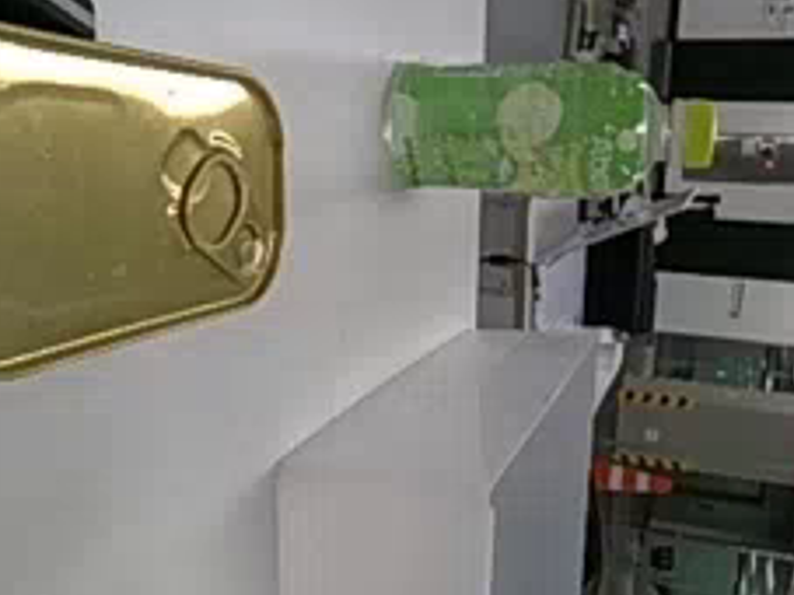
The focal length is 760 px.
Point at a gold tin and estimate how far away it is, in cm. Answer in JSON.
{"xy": [82, 194], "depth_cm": 13.8}
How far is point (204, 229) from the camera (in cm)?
17.3
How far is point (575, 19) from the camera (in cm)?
447.2
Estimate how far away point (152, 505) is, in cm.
23.6
